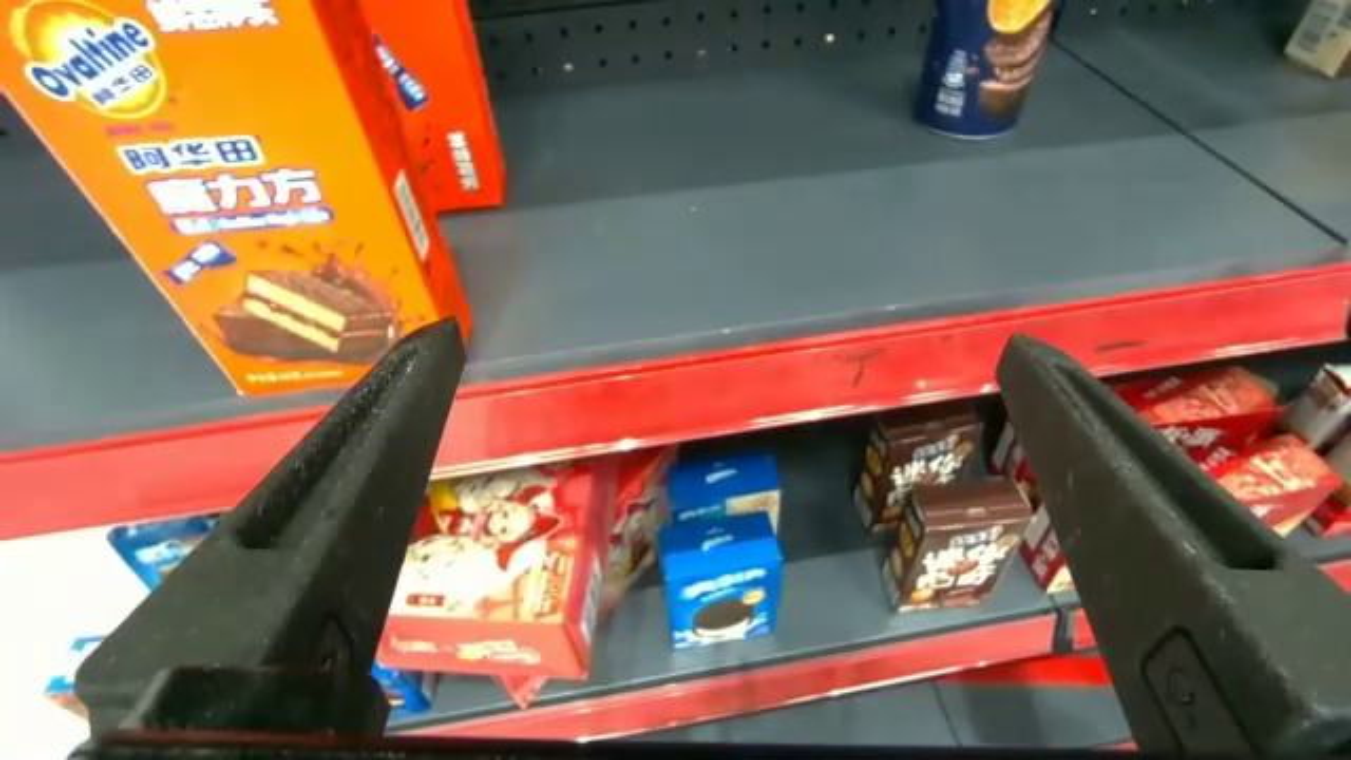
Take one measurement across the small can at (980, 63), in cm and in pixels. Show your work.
True size ≈ 6.0 cm
Opposite edges: (928, 51), (1031, 75)
Apparent size = sqrt((1031 - 928)^2 + (75 - 51)^2) = 106 px
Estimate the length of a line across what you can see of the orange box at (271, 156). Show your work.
True size ≈ 10.1 cm
Opposite edges: (104, 216), (390, 114)
Apparent size = sqrt((390 - 104)^2 + (216 - 114)^2) = 304 px
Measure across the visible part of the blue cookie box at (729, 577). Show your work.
True size ≈ 9.1 cm
Opposite edges: (666, 587), (779, 571)
Apparent size = sqrt((779 - 666)^2 + (587 - 571)^2) = 114 px
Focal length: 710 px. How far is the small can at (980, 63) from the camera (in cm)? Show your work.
Distance = focal length * true size / apparent size = 710 * 6.0 / 106 = 40.2 cm
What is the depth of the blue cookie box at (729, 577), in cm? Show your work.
Distance = focal length * true size / apparent size = 710 * 9.1 / 114 = 56.7 cm
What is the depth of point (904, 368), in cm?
33.2
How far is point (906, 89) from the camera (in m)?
0.49
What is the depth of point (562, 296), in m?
0.34
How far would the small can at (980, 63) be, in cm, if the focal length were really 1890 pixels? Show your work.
Distance = focal length * true size / apparent size = 1890 * 6.0 / 106 = 107.0 cm
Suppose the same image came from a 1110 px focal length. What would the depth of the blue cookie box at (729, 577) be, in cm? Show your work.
Distance = focal length * true size / apparent size = 1110 * 9.1 / 114 = 88.6 cm
